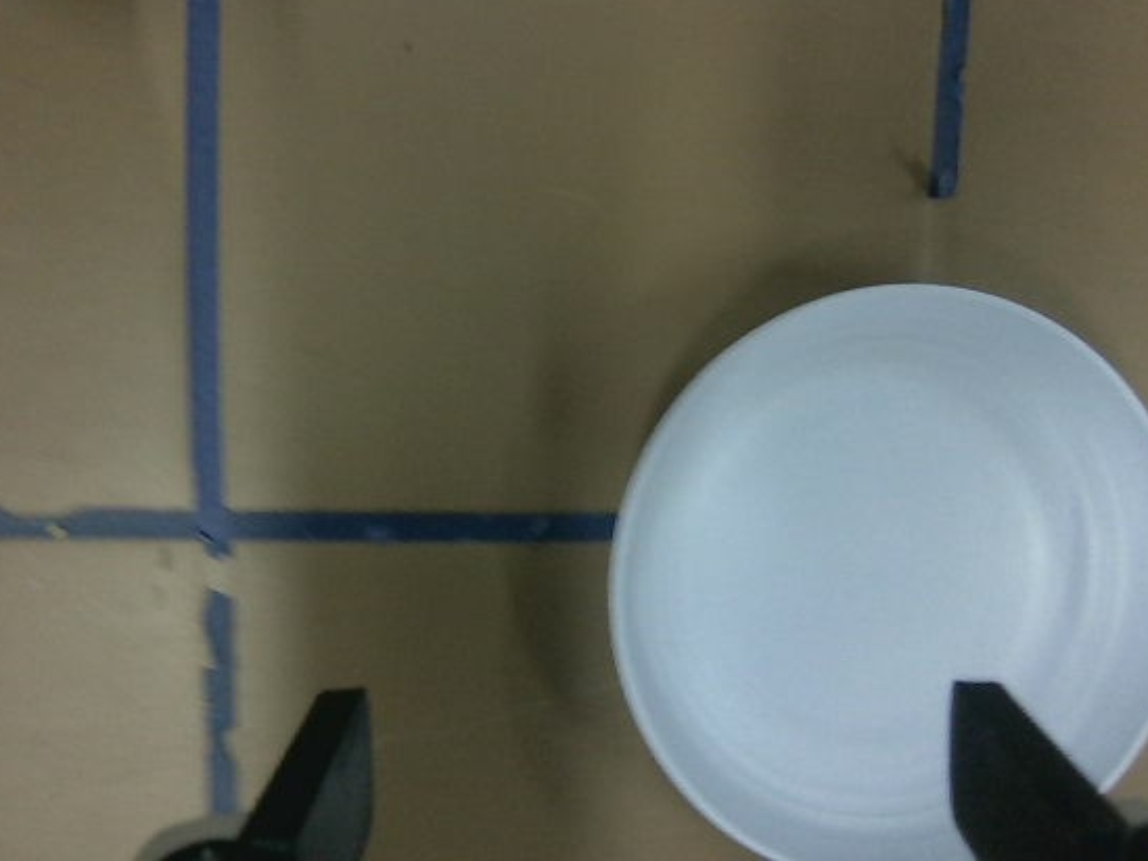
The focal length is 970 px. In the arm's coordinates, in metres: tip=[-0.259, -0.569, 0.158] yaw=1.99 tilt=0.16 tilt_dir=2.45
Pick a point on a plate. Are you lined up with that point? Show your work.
Plate: at (908, 494)
Spot straight below the gripper: (548, 512)
Offset right in the picture: about 0.128 m
Offset up in the picture: about 0.001 m
Picture right, in the arm's axes = (cos(yaw), sin(yaw)) = (cos(1.99), sin(1.99)) = (-0.407, 0.913)
Picture up, in the arm's axes = (-sin(yaw), cos(yaw)) = (-0.913, -0.407)
Move = offset right * picture right + offset up * picture up = 0.128 * (-0.407, 0.913) + 0.001 * (-0.913, -0.407) = (-0.053, 0.116) m
New position = tip + move = (-0.259, -0.569) + (-0.053, 0.116) = (-0.312, -0.453) m
Distance to move = sqrt((-0.053)^2 + 0.116^2) = 0.128 m
Lined up (within 0.02 m)? 0.128 >= 0.02, so no
